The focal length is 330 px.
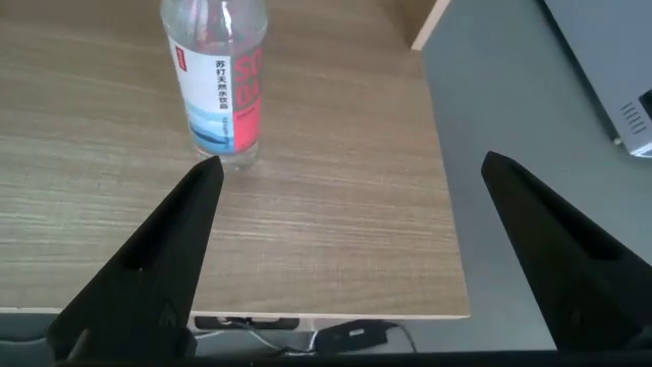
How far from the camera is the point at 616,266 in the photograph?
73 millimetres

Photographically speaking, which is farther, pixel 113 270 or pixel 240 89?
pixel 240 89

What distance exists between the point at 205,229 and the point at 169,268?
0.077ft

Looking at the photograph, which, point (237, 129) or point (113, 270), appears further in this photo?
point (237, 129)

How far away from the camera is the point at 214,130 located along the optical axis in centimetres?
23.6

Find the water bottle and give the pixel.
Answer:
(219,82)

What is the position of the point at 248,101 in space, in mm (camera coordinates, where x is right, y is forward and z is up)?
(-50, 223, 54)

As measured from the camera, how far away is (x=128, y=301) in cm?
6.8

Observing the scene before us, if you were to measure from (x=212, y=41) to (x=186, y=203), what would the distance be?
0.113 m

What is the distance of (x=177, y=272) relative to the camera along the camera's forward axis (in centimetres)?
8.4

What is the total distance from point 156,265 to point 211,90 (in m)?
0.147

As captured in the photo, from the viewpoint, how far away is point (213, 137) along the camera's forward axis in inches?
9.63

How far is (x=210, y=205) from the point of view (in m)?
0.109

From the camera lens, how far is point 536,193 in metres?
0.093

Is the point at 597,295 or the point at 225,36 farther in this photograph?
the point at 225,36

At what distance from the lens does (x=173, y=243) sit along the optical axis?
84 mm

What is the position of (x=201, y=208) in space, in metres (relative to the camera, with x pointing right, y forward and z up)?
(-0.037, 0.101, -0.009)
